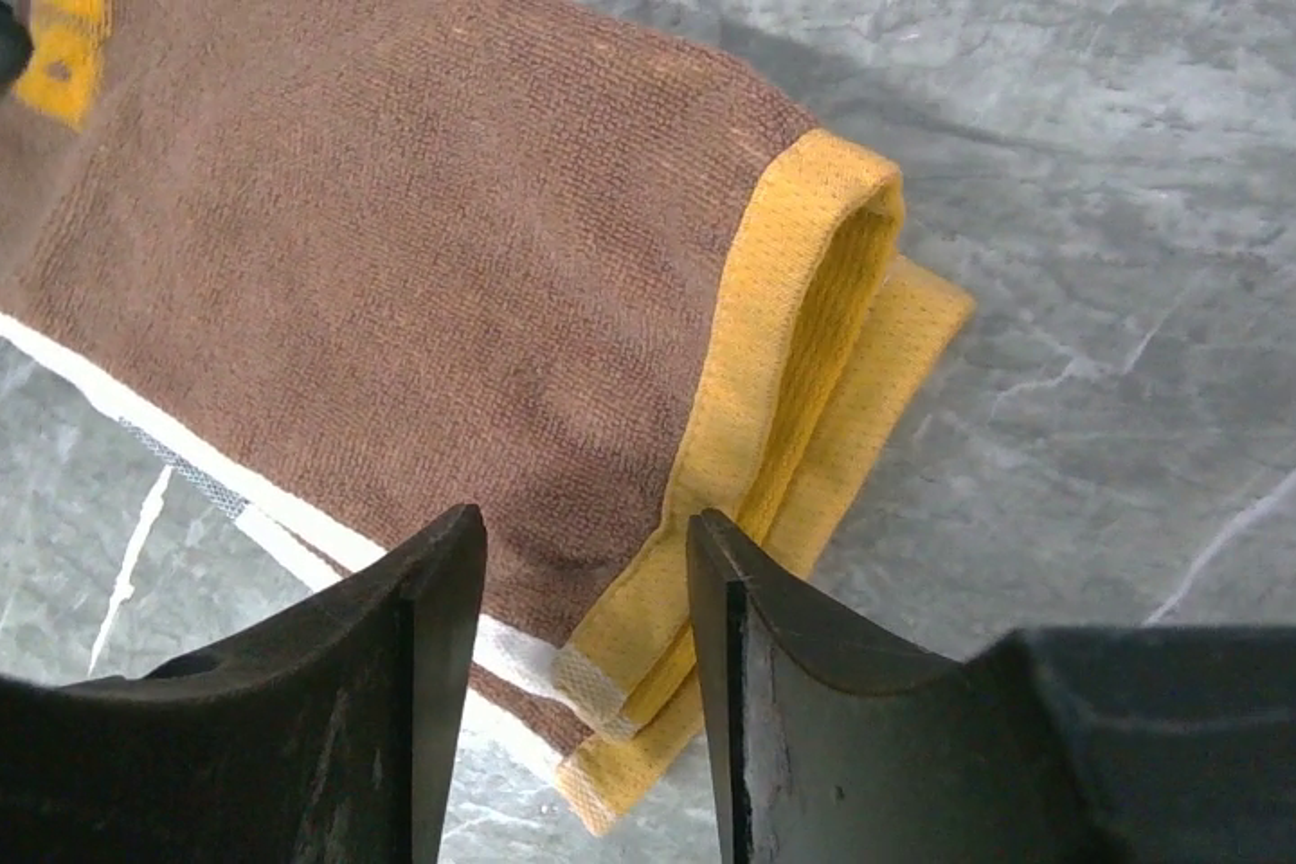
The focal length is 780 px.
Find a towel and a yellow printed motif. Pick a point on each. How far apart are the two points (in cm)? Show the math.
Towel: pixel (445, 252), depth ≈ 16.4 cm
Yellow printed motif: pixel (69, 54), depth ≈ 20.1 cm
Gap across the image ≈ 12.2 cm
Depth gap = 20.1 − 16.4 = 3.7 cm
Straight-line distance = √(gap across the image² + depth gap²) = √(12.2² + 3.7²) = 12.7 cm
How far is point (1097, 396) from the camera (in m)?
0.139
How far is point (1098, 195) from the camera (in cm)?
14.0
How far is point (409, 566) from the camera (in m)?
0.108
